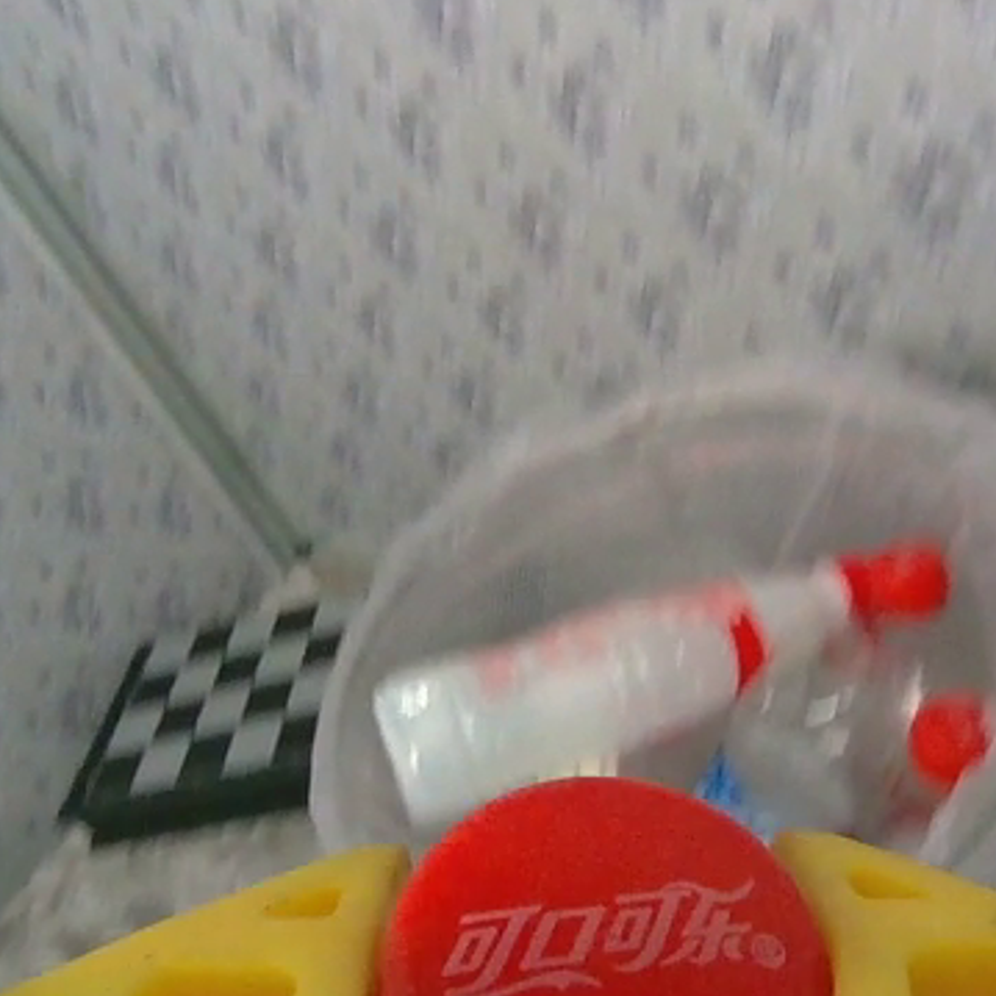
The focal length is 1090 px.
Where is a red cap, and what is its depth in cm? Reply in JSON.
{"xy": [608, 975], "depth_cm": 6.8}
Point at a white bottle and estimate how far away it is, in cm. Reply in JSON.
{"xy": [484, 722], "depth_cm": 38.4}
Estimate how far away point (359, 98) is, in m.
0.633
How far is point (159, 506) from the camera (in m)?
0.948
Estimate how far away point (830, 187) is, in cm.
53.1
